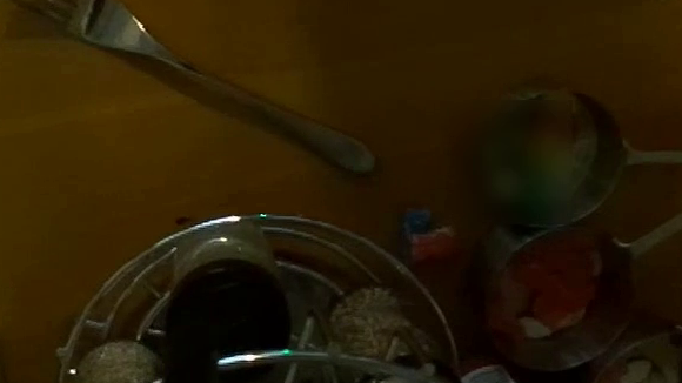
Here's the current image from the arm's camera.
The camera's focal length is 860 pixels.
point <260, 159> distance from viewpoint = 39.1 centimeters
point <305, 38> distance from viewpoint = 38.0 centimeters
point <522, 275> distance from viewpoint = 42.1 centimeters
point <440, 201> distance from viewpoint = 41.3 centimeters
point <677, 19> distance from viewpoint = 40.9 centimeters
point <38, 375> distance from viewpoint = 40.3 centimeters
